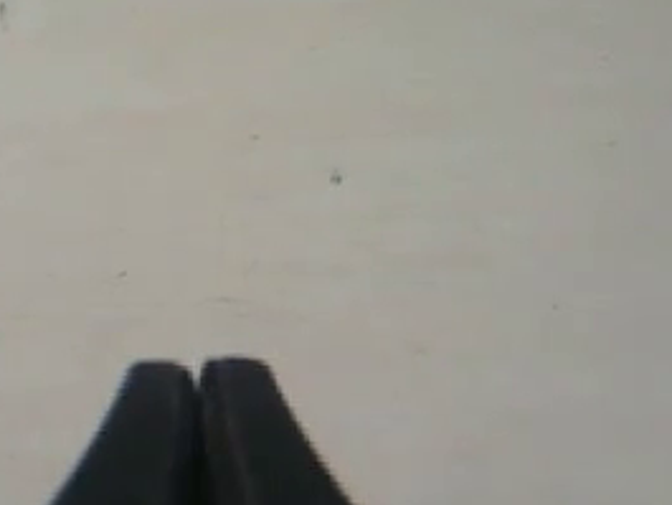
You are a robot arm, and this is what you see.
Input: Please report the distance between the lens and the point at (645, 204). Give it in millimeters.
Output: 398 mm
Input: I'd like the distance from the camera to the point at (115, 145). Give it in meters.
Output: 0.428 m
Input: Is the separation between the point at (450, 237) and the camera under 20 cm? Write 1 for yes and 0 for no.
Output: 0
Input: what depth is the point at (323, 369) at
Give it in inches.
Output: 13.7 in
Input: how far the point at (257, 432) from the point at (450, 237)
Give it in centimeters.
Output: 29.0 cm
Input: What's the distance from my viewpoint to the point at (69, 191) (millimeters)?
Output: 409 mm
